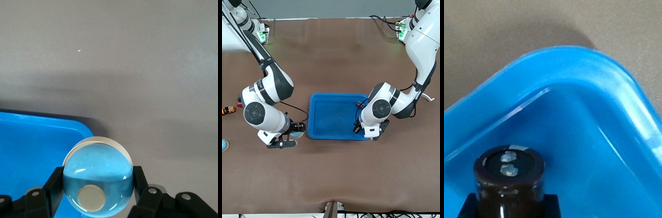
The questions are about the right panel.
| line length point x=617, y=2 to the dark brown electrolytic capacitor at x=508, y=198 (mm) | 99 |
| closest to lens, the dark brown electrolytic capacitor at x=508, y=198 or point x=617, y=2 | dark brown electrolytic capacitor at x=508, y=198 |
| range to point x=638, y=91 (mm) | 126 |
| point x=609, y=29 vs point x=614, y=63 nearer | point x=614, y=63 |
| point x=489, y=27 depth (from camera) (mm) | 145 |
